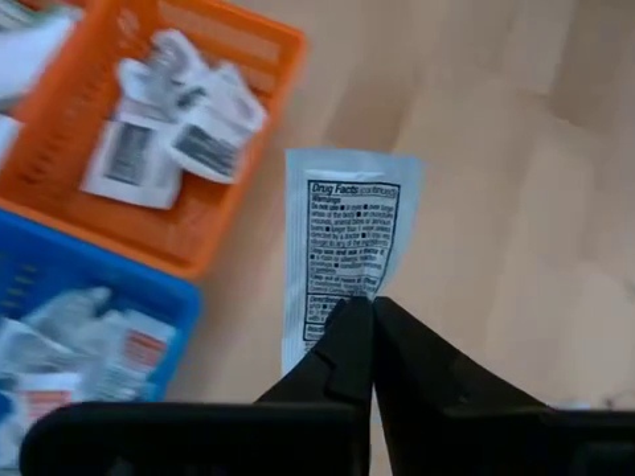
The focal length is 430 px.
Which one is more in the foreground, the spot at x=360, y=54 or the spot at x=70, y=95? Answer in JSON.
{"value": "spot at x=70, y=95"}
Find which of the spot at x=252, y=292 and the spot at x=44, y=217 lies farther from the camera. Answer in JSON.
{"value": "spot at x=252, y=292"}
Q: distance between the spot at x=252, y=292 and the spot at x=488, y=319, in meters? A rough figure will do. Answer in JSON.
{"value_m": 0.15}
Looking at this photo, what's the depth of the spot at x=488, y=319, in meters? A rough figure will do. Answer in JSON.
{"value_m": 0.26}
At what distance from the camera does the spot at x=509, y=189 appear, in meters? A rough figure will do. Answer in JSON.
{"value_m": 0.29}
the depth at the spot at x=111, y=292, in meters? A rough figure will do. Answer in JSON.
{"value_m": 0.23}
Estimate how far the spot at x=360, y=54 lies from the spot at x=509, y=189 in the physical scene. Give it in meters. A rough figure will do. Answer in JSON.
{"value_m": 0.14}
